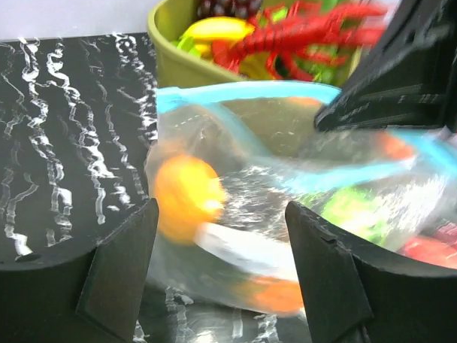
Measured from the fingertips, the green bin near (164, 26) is 0.343 metres away.
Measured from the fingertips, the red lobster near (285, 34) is 0.343 metres away.
